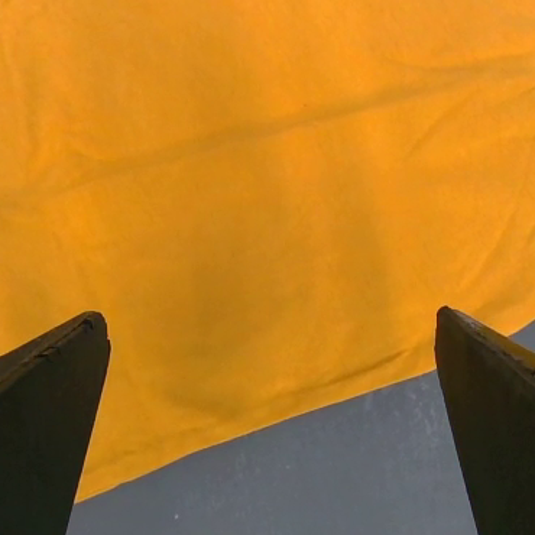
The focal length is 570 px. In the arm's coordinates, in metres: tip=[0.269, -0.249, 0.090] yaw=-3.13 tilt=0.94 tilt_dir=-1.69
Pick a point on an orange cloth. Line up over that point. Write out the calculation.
Orange cloth: at (268, 132)
Going straight down, the gripper lands at: (239, 313)
Error right in the picture ≈ 0.011 m
Error up in the picture ≈ 0.072 m
Picture right, in the arm's axes = (cos(yaw), sin(yaw)) = (cos(-3.13), sin(-3.13)) = (-1.000, -0.012)
Picture up, in the arm's axes = (-sin(yaw), cos(yaw)) = (0.012, -1.000)
Move = error right * picture right + error up * picture up = 0.011 * (-1.000, -0.012) + 0.072 * (0.012, -1.000) = (-0.010, -0.072) m
Goal = tip + move = (0.269, -0.249) + (-0.010, -0.072) = (0.259, -0.321) m
Distance to move = sqrt((-0.010)^2 + (-0.072)^2) = 0.073 m
Lined up before moving (within 0.02 m)? 0.073 >= 0.02, so no
